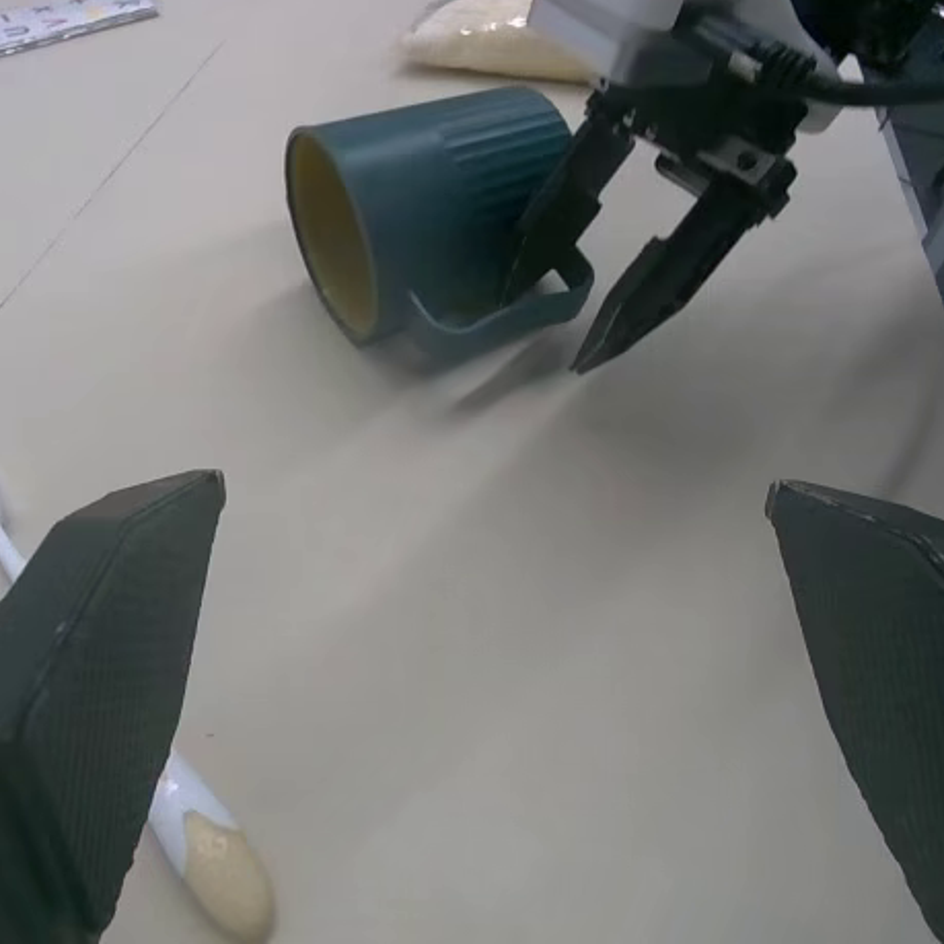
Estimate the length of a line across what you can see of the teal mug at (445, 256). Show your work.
Actual size: about 9.1 cm
Opposite edges: (416, 106), (466, 358)
Size in the image = sqrt((466 - 416)^2 + (358 - 106)^2) = 257 px
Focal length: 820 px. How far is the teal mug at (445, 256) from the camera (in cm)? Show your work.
Depth = focal length * actual size / size in the image = 820 * 9.1 / 257 = 29.0 cm
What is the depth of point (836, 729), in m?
0.087
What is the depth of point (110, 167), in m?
0.425
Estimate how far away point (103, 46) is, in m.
0.523
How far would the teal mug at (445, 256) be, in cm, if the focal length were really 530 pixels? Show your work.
Depth = focal length * actual size / size in the image = 530 * 9.1 / 257 = 18.8 cm
